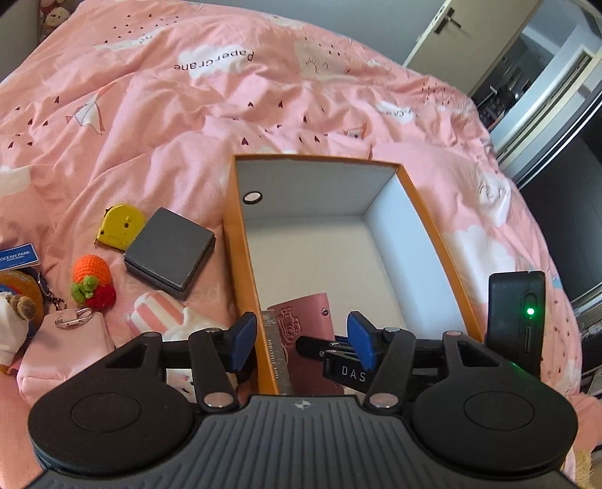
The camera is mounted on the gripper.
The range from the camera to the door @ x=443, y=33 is 43.9 inches.
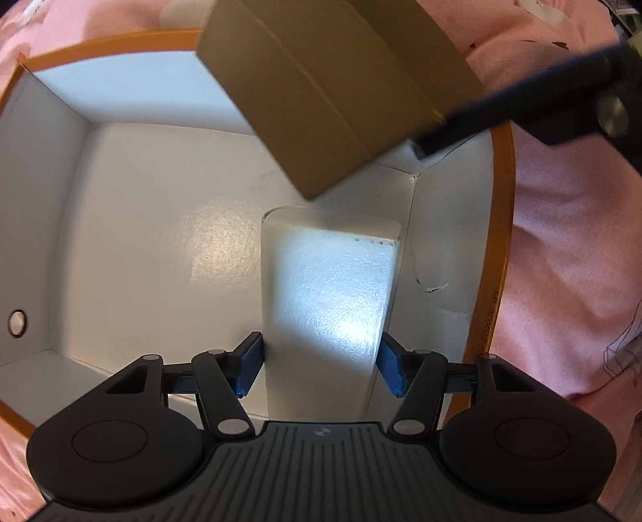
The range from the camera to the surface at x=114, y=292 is 7.1 inches.
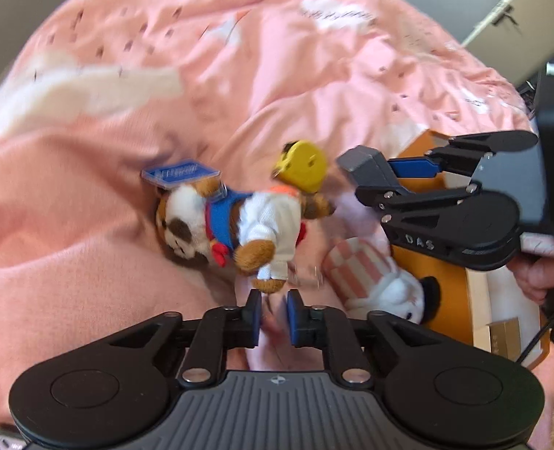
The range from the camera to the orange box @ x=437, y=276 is 8.8 inches.
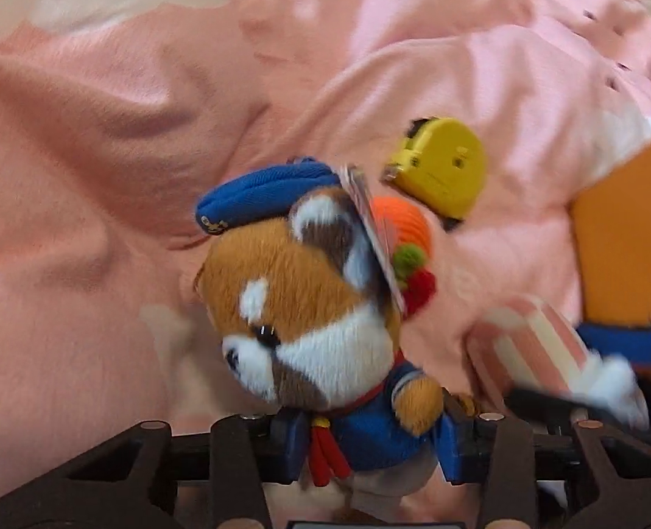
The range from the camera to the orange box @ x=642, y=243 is 8.3 inches.
